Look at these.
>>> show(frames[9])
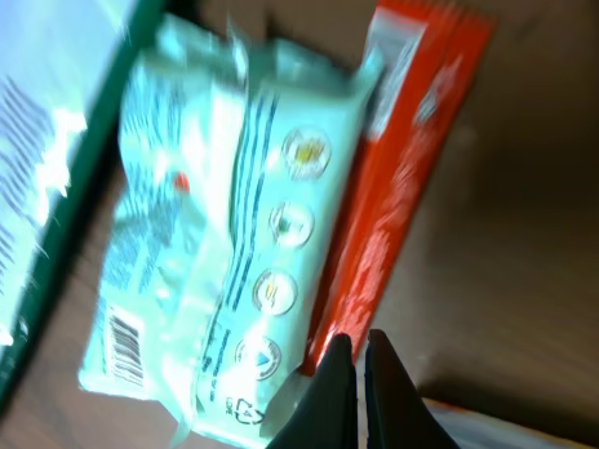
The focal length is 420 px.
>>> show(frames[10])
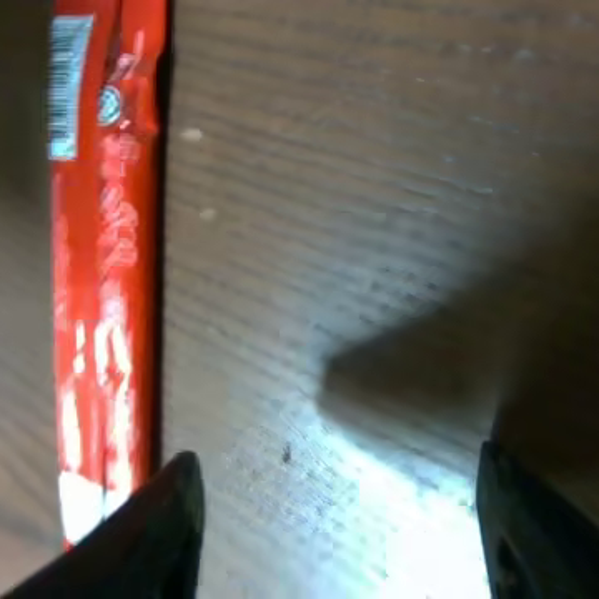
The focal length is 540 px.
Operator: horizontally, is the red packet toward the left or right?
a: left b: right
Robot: a
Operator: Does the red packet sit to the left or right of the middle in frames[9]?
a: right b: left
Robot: a
